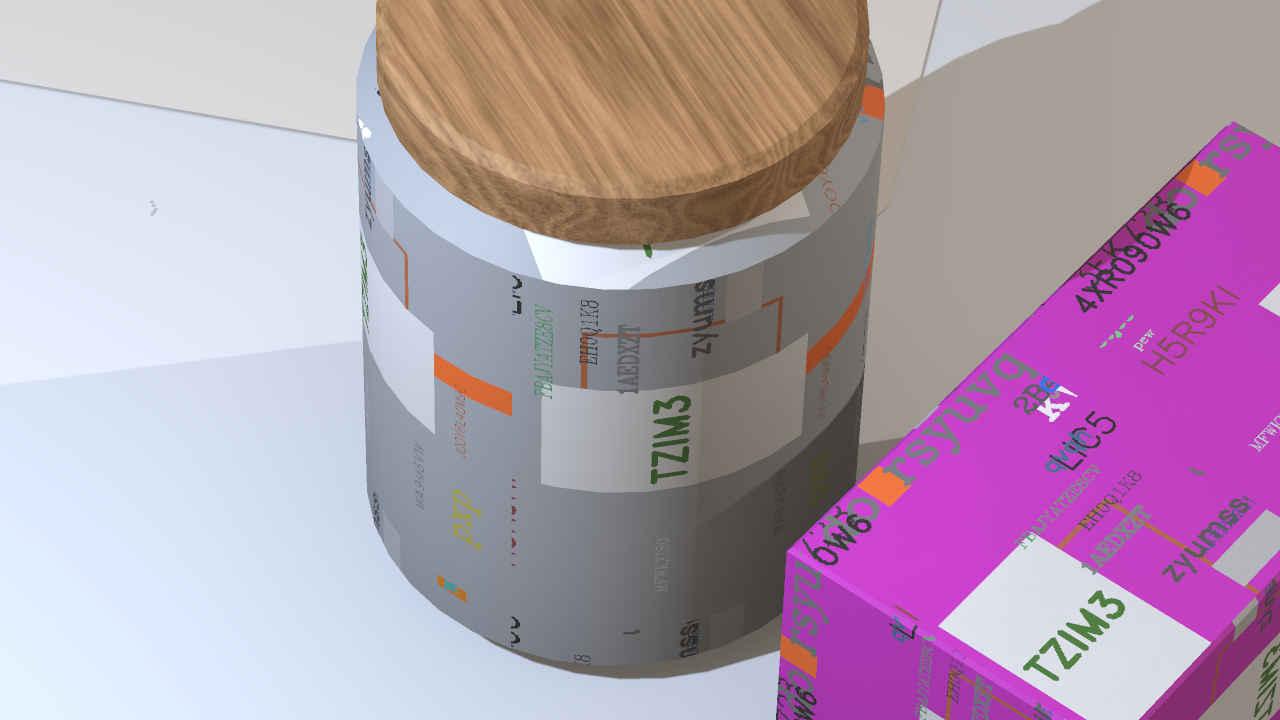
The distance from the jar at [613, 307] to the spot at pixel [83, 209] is 7.2 inches.
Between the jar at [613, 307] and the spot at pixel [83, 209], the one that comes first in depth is the jar at [613, 307].
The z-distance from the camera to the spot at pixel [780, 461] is 36.6 inches.
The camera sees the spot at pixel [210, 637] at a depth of 38.1 inches.
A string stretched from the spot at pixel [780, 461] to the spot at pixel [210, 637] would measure 4.4 inches.
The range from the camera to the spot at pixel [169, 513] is 38.8 inches.
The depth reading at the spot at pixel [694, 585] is 37.1 inches.
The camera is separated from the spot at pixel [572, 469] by 36.1 inches.
